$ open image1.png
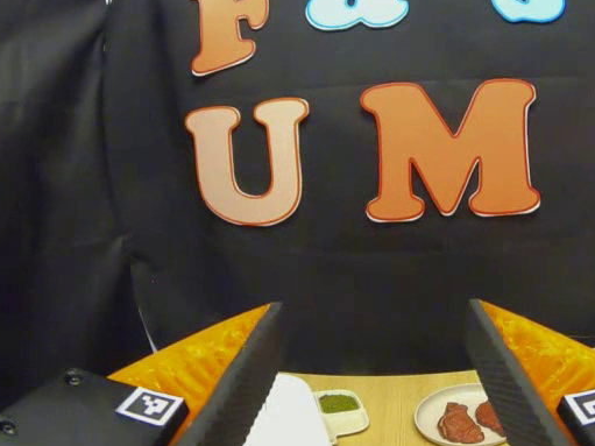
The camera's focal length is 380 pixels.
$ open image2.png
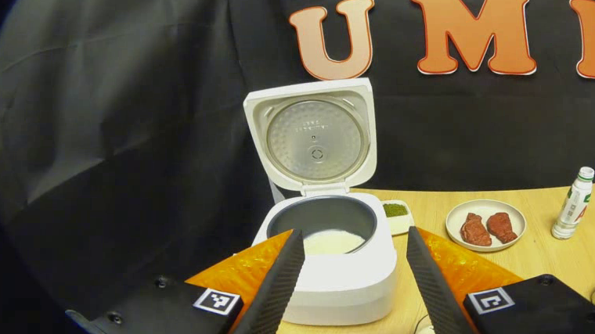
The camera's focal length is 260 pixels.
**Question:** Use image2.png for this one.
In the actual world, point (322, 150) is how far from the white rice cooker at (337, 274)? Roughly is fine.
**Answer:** 27 cm.

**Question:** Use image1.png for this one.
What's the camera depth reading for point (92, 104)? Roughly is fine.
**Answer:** 89 cm.

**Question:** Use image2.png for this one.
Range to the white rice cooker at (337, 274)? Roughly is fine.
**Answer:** 30 cm.

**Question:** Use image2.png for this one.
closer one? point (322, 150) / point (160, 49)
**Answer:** Point (322, 150).

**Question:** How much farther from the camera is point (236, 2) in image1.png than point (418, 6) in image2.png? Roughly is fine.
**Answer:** 28 cm.

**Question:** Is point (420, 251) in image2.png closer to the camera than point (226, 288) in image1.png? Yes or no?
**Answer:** Yes.

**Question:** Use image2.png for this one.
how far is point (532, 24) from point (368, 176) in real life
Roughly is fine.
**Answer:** 64 cm.

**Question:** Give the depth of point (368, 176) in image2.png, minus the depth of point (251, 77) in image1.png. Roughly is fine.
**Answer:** -29 cm.

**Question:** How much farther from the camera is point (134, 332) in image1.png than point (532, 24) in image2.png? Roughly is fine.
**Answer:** 69 cm.

